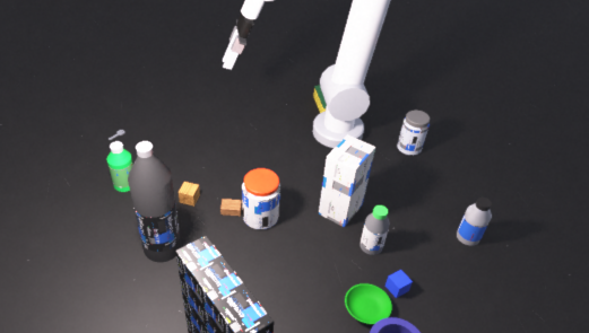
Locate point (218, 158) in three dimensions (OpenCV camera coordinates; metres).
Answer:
(-0.208, -0.021, 1.426)

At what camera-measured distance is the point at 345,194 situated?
3.969ft

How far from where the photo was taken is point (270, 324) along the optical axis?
75.7 centimetres

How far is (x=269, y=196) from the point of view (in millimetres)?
1182

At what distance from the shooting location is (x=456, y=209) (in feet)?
4.417

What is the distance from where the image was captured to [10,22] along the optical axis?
6.257 feet

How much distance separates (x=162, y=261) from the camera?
116.1 centimetres

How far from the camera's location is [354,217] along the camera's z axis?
4.278 feet

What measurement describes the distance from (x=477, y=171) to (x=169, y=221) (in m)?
0.836

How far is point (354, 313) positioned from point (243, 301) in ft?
1.290

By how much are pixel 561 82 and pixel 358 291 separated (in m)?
1.094

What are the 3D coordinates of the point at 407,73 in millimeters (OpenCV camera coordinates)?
(365, -302, 1777)

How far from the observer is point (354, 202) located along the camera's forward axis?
1.258m

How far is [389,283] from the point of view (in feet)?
3.764

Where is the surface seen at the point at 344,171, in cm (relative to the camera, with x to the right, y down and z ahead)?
(10.7, 1.0, 116.8)
